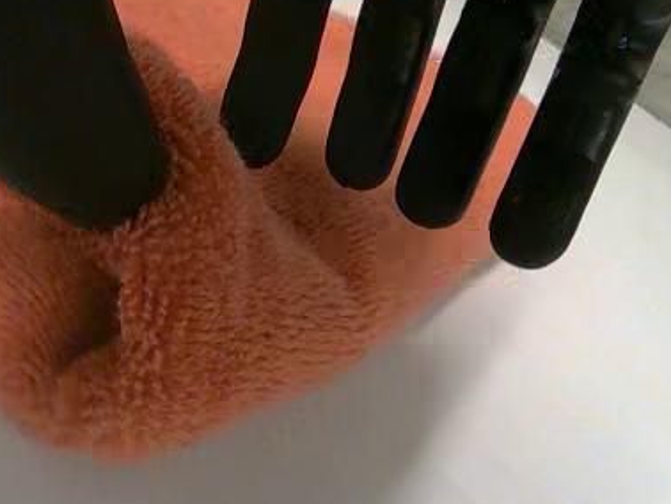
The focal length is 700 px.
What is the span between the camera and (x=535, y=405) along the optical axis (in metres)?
0.188

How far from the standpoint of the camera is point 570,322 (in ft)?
0.748

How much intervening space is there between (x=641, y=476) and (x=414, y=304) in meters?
0.076

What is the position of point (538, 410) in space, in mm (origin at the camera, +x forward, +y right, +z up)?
(186, 54, -42)

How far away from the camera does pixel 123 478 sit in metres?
0.120

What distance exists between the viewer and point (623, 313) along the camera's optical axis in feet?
0.831

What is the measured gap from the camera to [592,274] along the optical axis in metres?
0.272

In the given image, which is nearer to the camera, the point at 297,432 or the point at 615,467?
the point at 297,432

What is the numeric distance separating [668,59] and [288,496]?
58.2 centimetres

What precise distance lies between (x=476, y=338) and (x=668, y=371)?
0.084 m

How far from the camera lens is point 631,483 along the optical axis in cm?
18.3

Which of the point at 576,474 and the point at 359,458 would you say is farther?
the point at 576,474

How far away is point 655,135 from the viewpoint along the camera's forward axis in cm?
55.8

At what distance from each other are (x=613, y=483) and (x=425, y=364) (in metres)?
0.057

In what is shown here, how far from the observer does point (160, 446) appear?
0.127 m

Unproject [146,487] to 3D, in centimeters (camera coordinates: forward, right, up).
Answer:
(12.1, -3.3, -4.1)

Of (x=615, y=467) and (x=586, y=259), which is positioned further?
(x=586, y=259)
